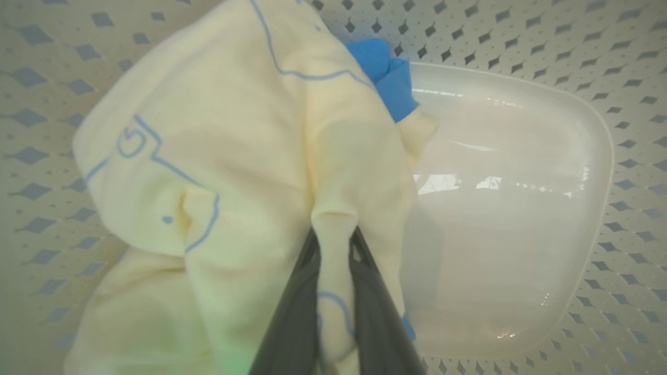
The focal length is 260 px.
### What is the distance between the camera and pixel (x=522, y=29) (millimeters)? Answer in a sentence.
It's about 121 mm away.

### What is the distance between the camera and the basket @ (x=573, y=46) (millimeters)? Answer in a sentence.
It's about 119 mm away.

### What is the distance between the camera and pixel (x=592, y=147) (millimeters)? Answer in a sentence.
It's about 141 mm away.

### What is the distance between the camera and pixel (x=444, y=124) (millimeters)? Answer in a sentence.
It's about 147 mm away.

